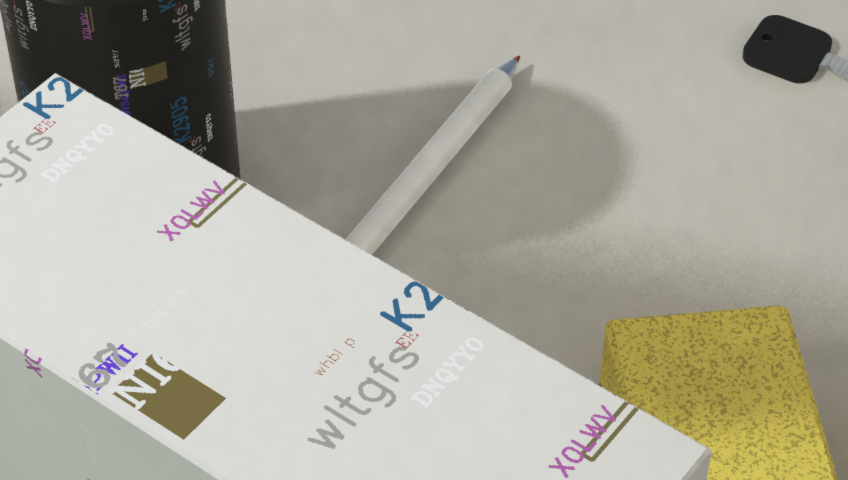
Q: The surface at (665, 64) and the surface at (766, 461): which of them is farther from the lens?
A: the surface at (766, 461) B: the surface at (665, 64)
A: B
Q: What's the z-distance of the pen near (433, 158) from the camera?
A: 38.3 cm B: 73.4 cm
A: B
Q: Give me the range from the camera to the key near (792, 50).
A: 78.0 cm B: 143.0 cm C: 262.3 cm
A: A
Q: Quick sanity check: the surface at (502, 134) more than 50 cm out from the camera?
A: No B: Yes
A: B
